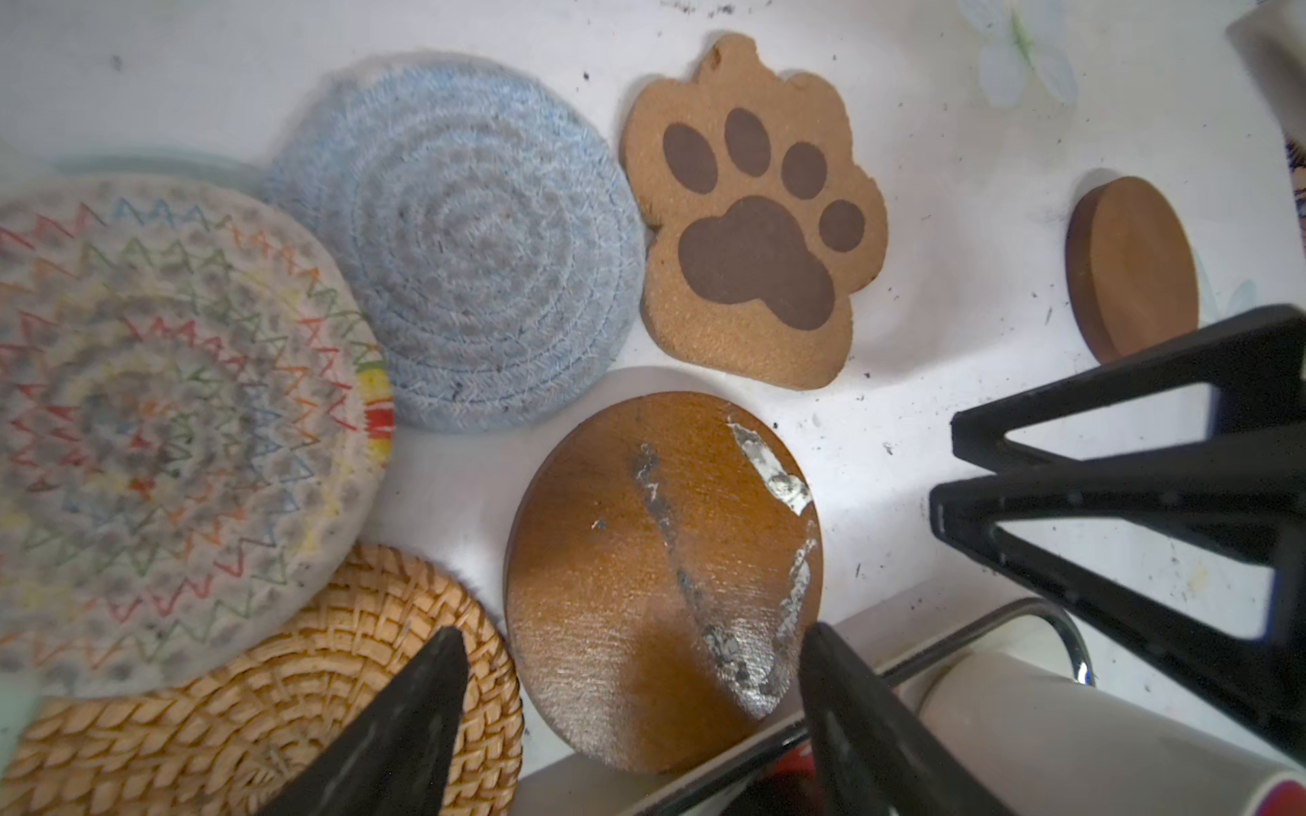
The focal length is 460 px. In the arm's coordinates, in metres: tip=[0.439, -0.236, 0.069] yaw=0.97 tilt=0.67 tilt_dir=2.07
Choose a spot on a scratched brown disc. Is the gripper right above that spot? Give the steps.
Scratched brown disc: pixel (664, 565)
Spot straight below the gripper: (581, 596)
Gap right in the image ≈ 0.026 m
Gap up in the image ≈ 0.006 m
Image right, in the arm's axes = (cos(yaw), sin(yaw)) = (cos(0.97), sin(0.97)) = (0.565, 0.825)
Image up, in the arm's axes = (-sin(yaw), cos(yaw)) = (-0.825, 0.565)
Move = gap right × image right + gap up × image up = 0.026 × (0.565, 0.825) + 0.006 × (-0.825, 0.565) = (0.010, 0.025) m
New position = tip + move = (0.439, -0.236) + (0.010, 0.025) = (0.449, -0.211) m
Distance to move = √(0.010² + 0.025²) = 0.027 m
Lined up (within 0.02 m)? 0.027 ≥ 0.02, so no
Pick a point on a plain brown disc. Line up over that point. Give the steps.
Plain brown disc: pixel (1131, 269)
Spot straight below the gripper: (581, 596)
Gap right in the image ≈ 0.306 m
Gap up in the image ≈ 0.130 m
Image right, in the arm's axes = (cos(yaw), sin(yaw)) = (cos(0.97), sin(0.97)) = (0.565, 0.825)
Image up, in the arm's axes = (-sin(yaw), cos(yaw)) = (-0.825, 0.565)
Move = gap right × image right + gap up × image up = 0.306 × (0.565, 0.825) + 0.130 × (-0.825, 0.565) = (0.066, 0.326) m
New position = tip + move = (0.439, -0.236) + (0.066, 0.326) = (0.505, 0.090) m
Distance to move = √(0.066² + 0.326²) = 0.333 m
Lined up before moving (within 0.02 m)? 0.333 ≥ 0.02, so no
